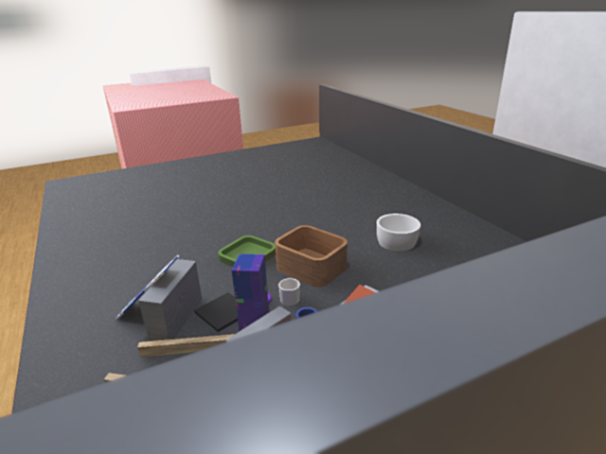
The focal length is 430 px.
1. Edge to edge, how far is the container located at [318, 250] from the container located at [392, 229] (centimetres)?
10.7 cm
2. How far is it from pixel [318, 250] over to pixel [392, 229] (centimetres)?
20.0 cm
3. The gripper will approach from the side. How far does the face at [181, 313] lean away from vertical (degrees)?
0°
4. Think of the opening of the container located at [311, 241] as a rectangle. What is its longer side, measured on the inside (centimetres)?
11.5 cm
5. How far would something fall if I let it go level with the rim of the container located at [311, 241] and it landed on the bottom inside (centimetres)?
5.6 cm
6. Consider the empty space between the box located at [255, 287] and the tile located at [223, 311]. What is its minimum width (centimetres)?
1.0 cm
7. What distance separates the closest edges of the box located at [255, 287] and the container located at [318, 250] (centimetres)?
12.8 cm
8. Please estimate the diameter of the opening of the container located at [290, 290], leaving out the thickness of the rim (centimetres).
3.5 cm
